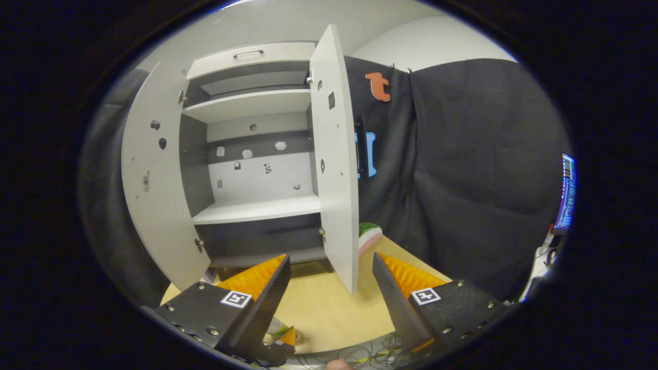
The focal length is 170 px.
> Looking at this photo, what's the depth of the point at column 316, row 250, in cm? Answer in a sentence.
From the viewpoint of this photo, the point at column 316, row 250 is 68.9 centimetres away.
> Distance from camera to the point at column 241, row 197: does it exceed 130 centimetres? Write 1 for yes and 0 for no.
0
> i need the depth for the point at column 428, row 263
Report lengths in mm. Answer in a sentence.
The estimated depth of the point at column 428, row 263 from the camera is 1021 millimetres.
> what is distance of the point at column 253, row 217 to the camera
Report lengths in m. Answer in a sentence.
From the lens, the point at column 253, row 217 is about 0.509 metres away.
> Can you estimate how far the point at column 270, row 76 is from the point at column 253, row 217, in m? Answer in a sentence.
The actual distance between the point at column 253, row 217 and the point at column 270, row 76 is close to 0.664 metres.
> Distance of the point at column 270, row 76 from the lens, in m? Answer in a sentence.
Looking through the camera, the point at column 270, row 76 is about 0.527 metres away.
